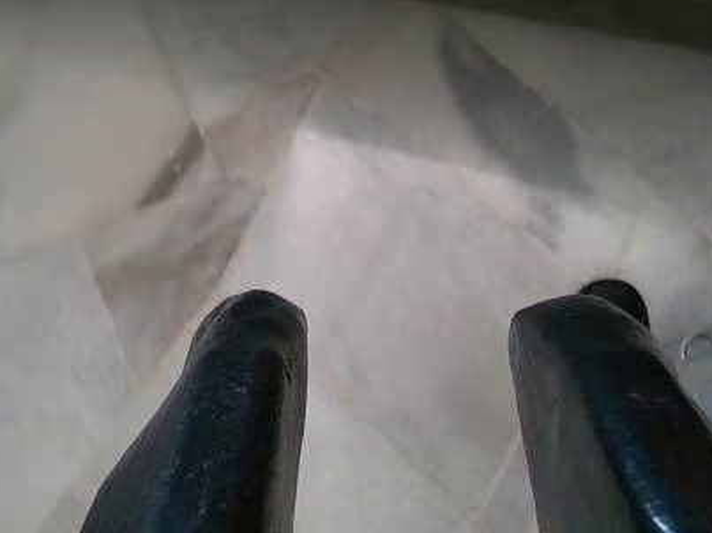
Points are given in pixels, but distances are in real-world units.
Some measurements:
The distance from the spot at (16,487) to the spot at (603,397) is 791 mm.
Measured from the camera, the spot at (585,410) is 70 mm away.
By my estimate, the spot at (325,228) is 672 mm from the camera.
